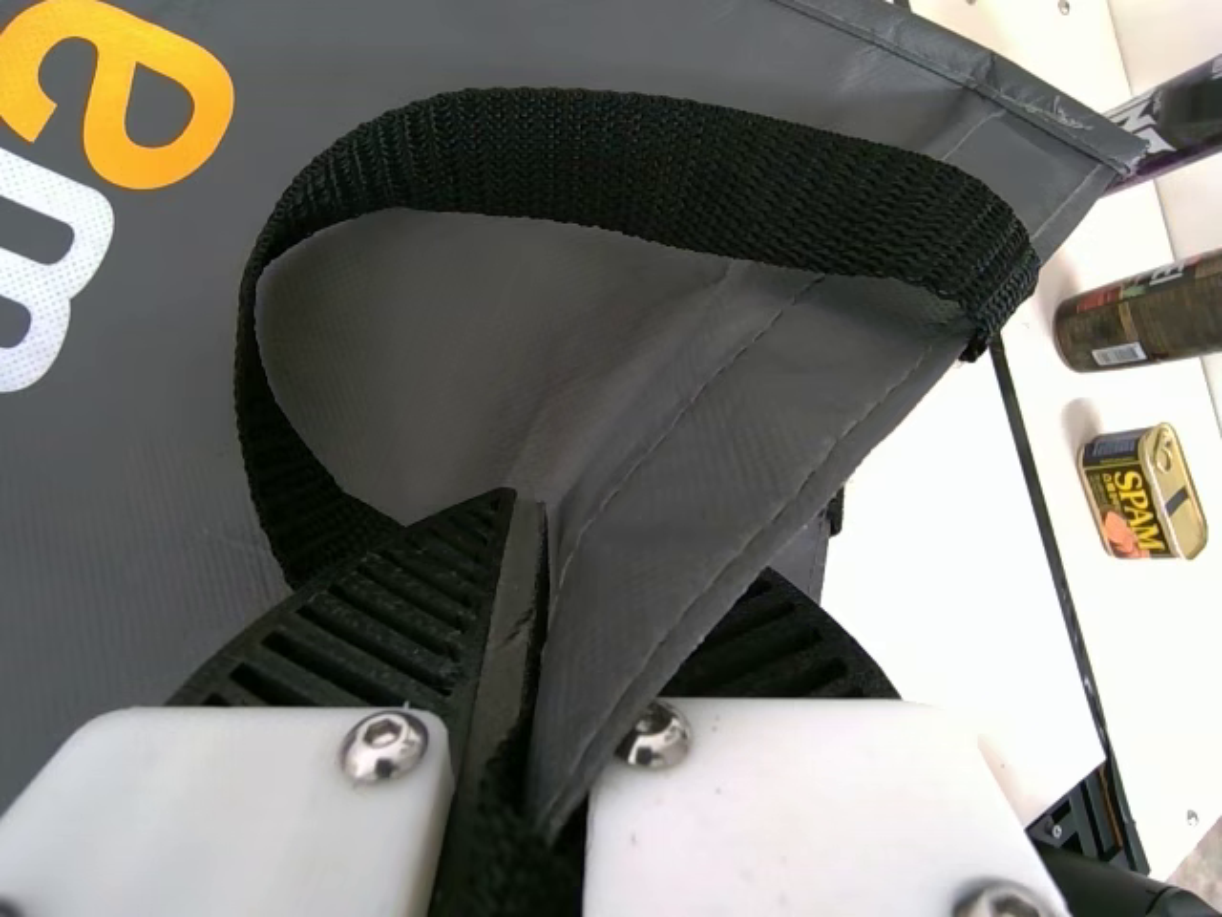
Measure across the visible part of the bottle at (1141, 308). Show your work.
True span: about 6.1 cm
Opposite edges: (1133, 277), (1156, 362)
Apparent span = sqrt((1156 - 1133)^2 + (362 - 277)^2) = 88 px
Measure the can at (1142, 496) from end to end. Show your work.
True span: about 9.3 cm
Opposite edges: (1122, 433), (1162, 557)
Apparent span = sqrt((1162 - 1122)^2 + (557 - 433)^2) = 130 px
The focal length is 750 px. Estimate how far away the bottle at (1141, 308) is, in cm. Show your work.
Depth = focal length * true span / apparent span = 750 * 6.1 / 88 = 52.0 cm
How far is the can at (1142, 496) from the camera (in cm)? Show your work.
Depth = focal length * true span / apparent span = 750 * 9.3 / 130 = 53.7 cm
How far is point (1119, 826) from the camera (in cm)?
54.2
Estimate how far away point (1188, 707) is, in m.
0.60
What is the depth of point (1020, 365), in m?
0.54
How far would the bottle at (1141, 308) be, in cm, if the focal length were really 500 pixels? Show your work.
Depth = focal length * true span / apparent span = 500 * 6.1 / 88 = 34.7 cm
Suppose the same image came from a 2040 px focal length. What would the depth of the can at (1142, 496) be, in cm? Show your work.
Depth = focal length * true span / apparent span = 2040 * 9.3 / 130 = 145.9 cm
